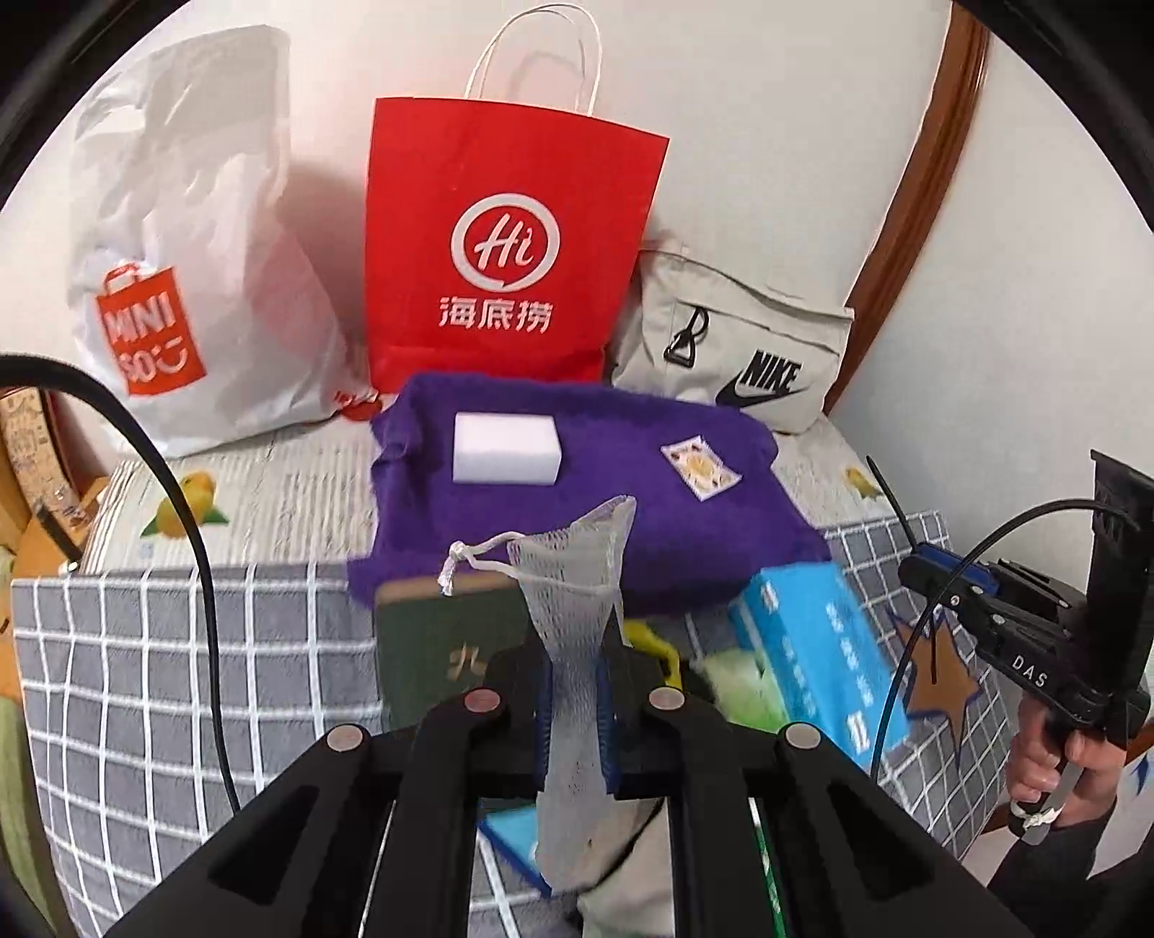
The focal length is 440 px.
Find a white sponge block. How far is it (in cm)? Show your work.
Location: (507, 448)
Edges: (454, 447), (561, 451)
Size in the image = √((561 − 454)² + (451 − 447)²) = 107 px
Real size ≈ 8.1 cm
Depth = focal length × real size ÷ size in the image = 440 × 8.1 ÷ 107 = 33.3 cm
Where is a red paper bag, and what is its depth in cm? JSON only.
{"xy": [505, 246], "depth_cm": 30.5}
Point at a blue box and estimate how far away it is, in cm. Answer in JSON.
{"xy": [823, 650], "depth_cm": 24.3}
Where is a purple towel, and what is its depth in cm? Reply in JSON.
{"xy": [578, 491], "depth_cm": 35.8}
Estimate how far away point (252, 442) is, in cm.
31.0
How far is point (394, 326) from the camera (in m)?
0.341
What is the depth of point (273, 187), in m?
0.187
